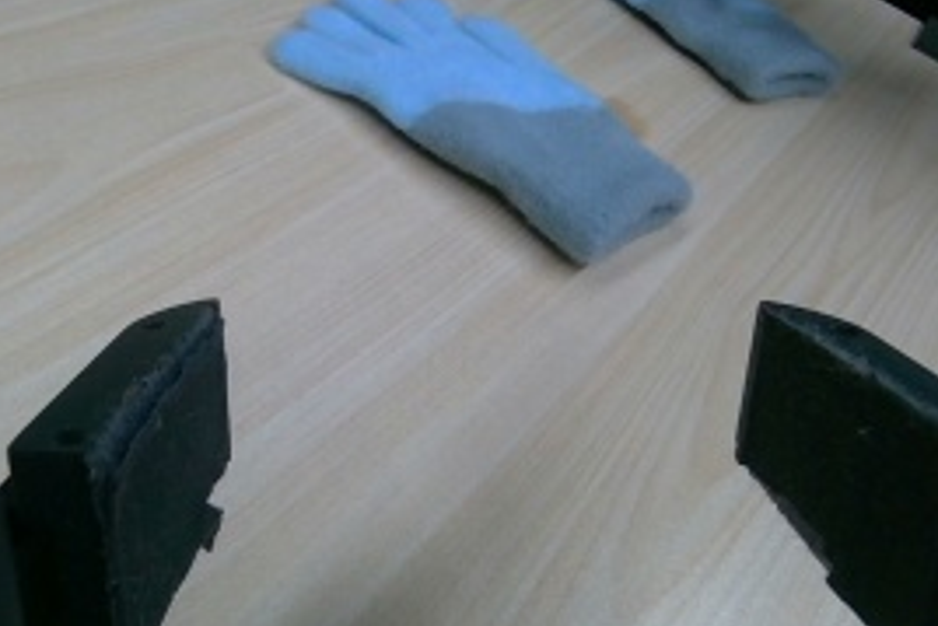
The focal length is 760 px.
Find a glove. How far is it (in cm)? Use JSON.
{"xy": [442, 71], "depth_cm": 23.7}
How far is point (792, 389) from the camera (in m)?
0.088
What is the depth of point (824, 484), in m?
0.083
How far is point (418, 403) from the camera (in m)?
0.172
